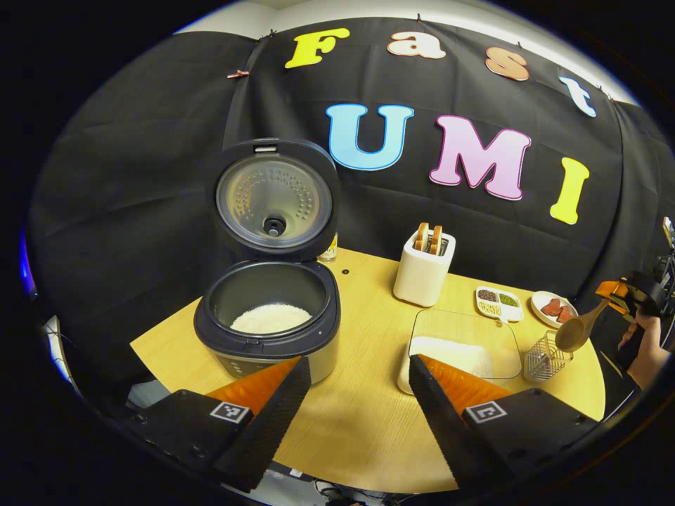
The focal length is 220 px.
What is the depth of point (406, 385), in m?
0.306
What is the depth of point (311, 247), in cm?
40.9
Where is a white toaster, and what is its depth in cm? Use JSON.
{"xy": [425, 266], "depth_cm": 50.6}
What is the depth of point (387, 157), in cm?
70.8
